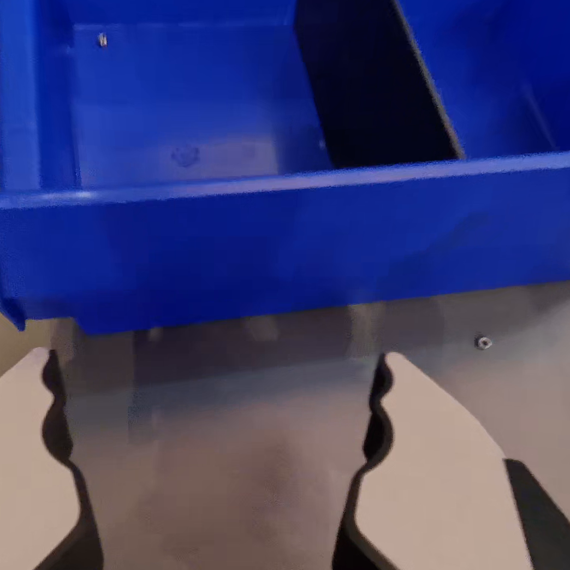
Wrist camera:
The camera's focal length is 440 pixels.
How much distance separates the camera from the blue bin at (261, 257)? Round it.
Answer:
In camera coordinates, the blue bin at (261, 257) has a depth of 14 cm.
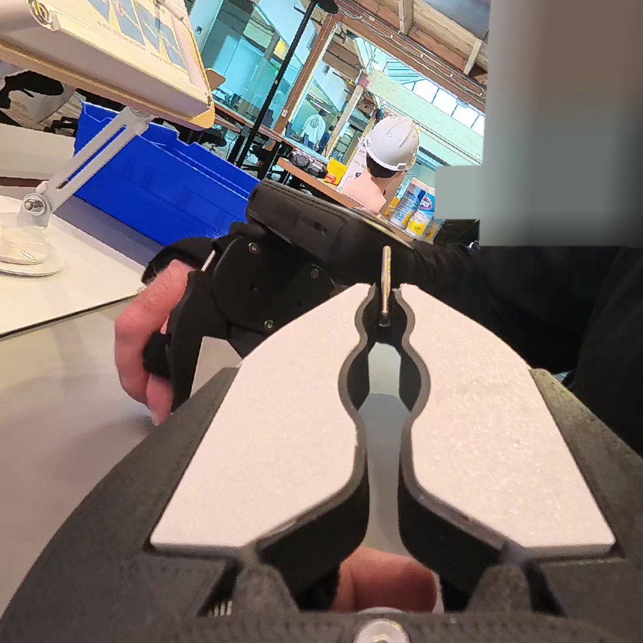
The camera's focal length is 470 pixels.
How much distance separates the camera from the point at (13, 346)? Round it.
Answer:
In camera coordinates, the point at (13, 346) has a depth of 31 cm.
